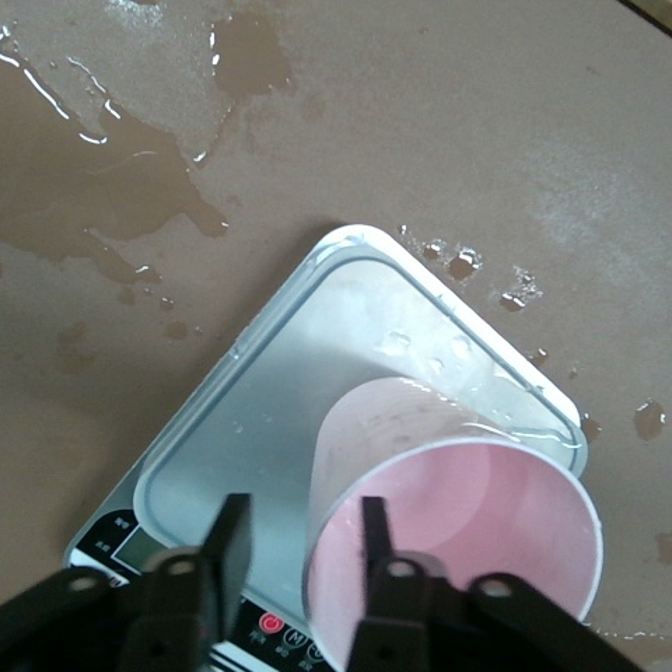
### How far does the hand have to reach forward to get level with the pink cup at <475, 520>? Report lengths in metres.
The pink cup at <475, 520>: 0.039 m.

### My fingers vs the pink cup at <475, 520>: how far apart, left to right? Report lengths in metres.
0.062 m to the right, more or less.

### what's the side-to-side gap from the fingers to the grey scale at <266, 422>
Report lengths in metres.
0.017 m to the left or so.

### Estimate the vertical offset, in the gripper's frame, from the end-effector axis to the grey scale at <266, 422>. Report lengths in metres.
About 0.028 m up.

